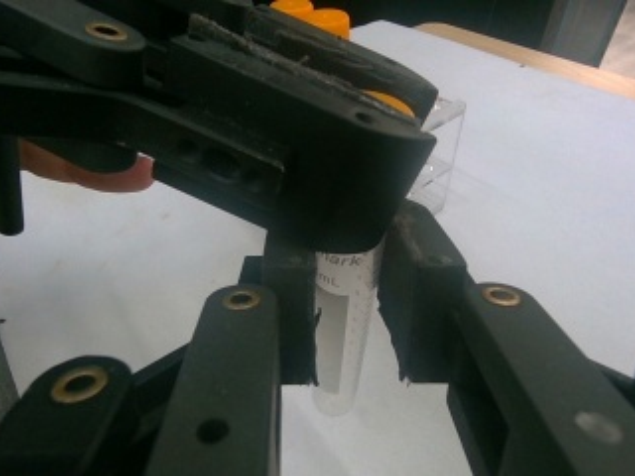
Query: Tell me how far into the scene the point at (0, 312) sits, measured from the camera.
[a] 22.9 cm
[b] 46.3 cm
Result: a
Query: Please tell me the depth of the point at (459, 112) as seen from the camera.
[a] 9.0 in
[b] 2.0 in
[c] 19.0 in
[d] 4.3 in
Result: a
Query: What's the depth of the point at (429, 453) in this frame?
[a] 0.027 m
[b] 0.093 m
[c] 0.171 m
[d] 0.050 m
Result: c
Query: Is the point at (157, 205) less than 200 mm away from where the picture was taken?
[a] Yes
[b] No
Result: b
